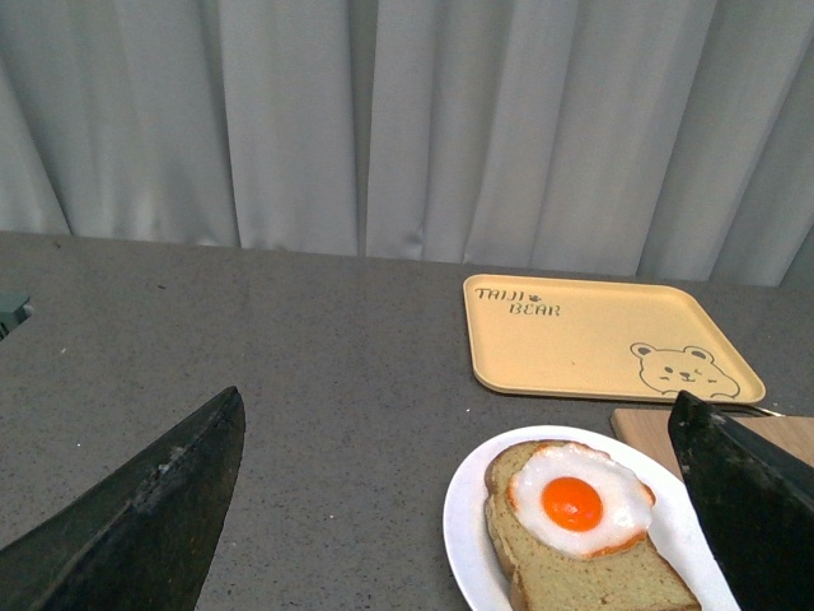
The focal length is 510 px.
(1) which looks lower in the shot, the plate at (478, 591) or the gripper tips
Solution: the plate at (478, 591)
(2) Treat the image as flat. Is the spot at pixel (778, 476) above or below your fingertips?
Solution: below
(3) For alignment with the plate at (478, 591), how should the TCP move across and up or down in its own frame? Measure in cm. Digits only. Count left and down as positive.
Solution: [-3.6, 24.3]
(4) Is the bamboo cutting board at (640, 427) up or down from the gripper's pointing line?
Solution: down
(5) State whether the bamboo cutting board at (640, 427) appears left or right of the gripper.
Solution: right
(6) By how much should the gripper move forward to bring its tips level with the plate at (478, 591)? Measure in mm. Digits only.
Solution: 108
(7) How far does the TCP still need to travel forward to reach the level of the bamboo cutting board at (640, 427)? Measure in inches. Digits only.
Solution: 10.8
